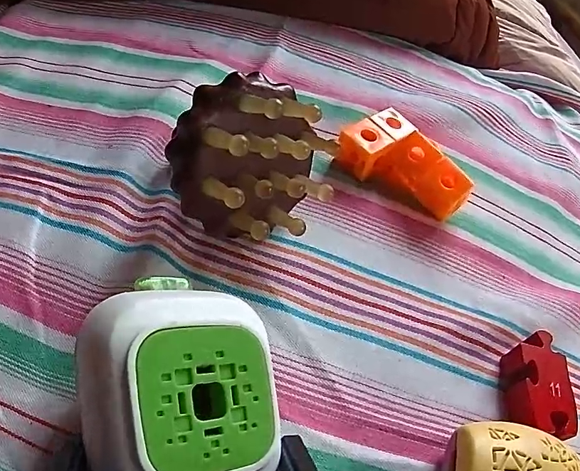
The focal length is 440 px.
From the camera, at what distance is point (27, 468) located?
0.316 feet

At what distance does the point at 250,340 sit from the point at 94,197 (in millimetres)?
101

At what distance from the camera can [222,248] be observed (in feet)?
0.54

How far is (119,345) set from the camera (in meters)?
0.09

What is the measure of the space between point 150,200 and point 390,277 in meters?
0.10

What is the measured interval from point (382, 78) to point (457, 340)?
0.580ft

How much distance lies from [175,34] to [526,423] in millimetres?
281

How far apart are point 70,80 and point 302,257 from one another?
0.524 feet

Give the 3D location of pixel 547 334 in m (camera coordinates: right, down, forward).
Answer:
(0.117, 0.035, 0.168)

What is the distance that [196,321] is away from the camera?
9.7 cm

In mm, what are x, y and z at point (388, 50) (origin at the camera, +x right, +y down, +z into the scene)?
(79, -139, 304)

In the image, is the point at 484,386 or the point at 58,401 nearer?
the point at 58,401

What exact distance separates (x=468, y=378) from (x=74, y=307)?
151 millimetres

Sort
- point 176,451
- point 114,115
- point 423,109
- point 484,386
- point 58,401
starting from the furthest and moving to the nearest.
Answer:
point 423,109 > point 114,115 > point 484,386 > point 58,401 > point 176,451

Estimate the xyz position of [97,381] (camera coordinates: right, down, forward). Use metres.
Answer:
(-0.042, 0.031, 0.084)

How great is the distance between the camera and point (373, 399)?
0.469 ft

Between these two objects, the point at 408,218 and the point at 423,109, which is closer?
the point at 408,218

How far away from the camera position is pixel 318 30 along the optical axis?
296mm

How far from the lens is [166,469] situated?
0.08 metres

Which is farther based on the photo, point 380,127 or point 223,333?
point 380,127

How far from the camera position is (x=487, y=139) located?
263 mm

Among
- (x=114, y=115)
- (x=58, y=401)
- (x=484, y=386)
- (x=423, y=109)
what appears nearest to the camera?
(x=58, y=401)

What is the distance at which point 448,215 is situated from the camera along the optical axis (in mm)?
202
